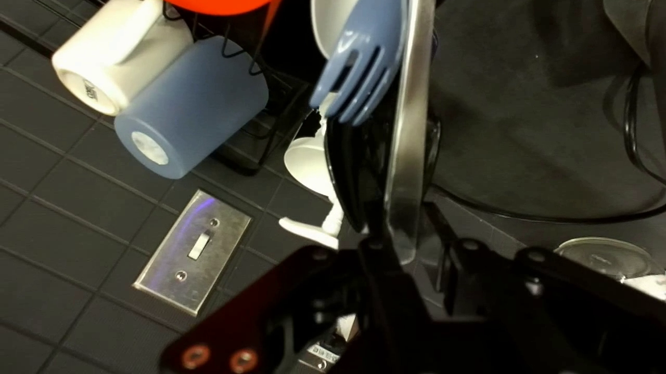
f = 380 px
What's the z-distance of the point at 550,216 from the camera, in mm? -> 477 mm.
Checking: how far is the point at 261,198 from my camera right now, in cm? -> 42.6 cm.
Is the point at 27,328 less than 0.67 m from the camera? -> Yes.
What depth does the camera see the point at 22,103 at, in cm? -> 37.4 cm.
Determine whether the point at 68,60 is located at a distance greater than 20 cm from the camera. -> Yes.
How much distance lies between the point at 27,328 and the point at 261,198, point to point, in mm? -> 230 mm.
